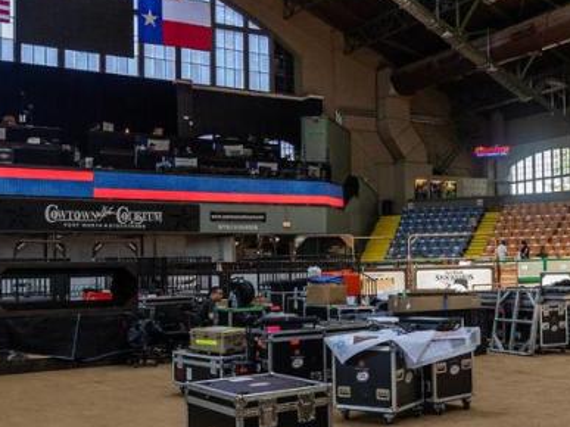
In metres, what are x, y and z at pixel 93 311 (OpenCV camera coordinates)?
(-2.77, 1.45, 11.51)

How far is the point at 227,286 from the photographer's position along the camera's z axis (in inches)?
644

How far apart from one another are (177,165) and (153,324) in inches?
580

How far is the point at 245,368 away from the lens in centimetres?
816

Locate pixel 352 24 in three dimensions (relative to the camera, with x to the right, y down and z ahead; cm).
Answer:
(277, -750, 3013)

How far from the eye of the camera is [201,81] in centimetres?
2927

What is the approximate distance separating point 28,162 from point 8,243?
3151mm

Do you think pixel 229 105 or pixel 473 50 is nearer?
pixel 473 50

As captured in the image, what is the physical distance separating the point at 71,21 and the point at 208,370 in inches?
756

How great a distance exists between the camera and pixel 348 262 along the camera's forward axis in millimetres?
19052

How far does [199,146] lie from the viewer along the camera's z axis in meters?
27.0

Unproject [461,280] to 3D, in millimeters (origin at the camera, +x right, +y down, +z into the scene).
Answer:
(4017, 1518, 16683)

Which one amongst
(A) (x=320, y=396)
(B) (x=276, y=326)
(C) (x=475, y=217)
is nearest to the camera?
(A) (x=320, y=396)

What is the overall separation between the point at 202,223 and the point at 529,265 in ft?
38.4

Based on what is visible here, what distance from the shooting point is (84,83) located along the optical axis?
27.2 meters

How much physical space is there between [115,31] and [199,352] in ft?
62.8

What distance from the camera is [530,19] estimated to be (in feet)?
78.3

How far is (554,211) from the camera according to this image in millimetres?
27033

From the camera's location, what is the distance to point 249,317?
10.5 meters

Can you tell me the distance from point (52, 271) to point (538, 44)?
1674 centimetres

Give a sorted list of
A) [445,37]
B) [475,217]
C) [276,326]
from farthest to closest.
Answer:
[475,217], [445,37], [276,326]

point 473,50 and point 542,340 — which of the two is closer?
point 542,340
